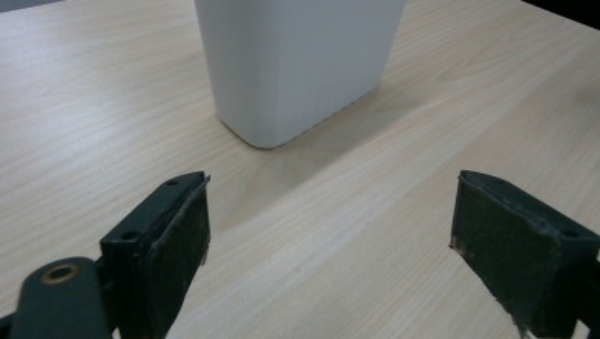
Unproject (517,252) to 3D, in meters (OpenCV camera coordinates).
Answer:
(0.048, 0.018, 0.072)

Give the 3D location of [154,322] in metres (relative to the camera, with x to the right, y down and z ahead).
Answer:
(-0.030, 0.031, 0.069)

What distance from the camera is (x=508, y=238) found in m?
0.075

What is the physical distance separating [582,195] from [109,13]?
1.531 ft

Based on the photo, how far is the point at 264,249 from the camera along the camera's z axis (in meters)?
0.189

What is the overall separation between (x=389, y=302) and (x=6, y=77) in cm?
33.6

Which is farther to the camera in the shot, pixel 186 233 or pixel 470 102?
pixel 470 102

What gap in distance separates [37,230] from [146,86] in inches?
5.49

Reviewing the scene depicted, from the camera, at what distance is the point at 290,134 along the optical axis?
235mm

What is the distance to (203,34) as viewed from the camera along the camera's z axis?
20.2 centimetres

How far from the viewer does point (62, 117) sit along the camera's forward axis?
247 mm

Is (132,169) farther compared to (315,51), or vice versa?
(132,169)

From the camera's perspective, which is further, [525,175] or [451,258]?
[525,175]

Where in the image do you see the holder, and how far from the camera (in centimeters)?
(298, 54), 18.6 centimeters

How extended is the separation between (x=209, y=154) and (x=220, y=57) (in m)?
0.067

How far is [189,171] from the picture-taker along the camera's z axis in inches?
8.73

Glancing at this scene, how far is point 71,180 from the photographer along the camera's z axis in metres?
0.210

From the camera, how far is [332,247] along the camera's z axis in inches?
7.57
